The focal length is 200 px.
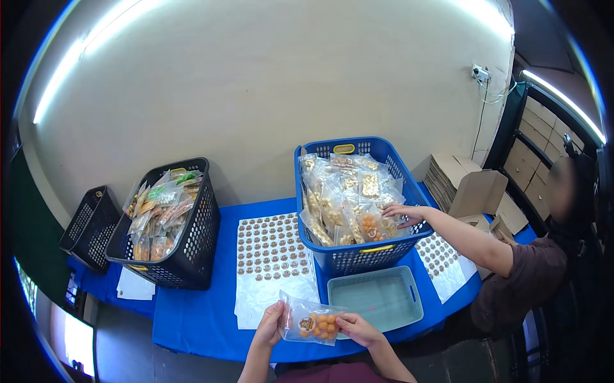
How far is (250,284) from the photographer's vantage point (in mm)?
713

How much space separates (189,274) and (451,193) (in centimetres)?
129.5

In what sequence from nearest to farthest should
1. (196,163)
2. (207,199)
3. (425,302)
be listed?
(425,302) < (207,199) < (196,163)

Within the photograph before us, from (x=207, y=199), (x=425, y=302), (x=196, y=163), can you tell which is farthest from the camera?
(x=196, y=163)

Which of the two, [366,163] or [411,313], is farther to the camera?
[366,163]

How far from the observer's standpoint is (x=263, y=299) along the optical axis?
66.7 cm

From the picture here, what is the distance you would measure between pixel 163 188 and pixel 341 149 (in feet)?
2.695

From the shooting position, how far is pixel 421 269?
2.304 feet

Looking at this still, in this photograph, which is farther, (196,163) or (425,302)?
(196,163)

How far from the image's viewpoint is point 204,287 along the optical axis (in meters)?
0.661

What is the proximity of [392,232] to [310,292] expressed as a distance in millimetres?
381

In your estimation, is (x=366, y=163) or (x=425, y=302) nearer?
(x=425, y=302)

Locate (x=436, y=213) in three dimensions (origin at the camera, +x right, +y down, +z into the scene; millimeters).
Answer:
(356, 53, 469)

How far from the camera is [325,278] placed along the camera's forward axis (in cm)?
72.8

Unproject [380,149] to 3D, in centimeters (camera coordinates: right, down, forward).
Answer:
(33.1, -21.4, 86.8)

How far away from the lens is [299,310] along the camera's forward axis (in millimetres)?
328

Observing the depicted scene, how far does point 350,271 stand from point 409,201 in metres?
0.354

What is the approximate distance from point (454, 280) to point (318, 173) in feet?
2.646

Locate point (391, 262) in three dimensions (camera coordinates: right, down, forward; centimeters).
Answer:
(30.6, 25.4, 66.0)

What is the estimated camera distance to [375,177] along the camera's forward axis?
76.6 centimetres

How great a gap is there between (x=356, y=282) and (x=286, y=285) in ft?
0.899

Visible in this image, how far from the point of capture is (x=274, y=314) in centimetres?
33.9

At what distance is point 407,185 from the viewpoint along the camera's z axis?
2.314ft
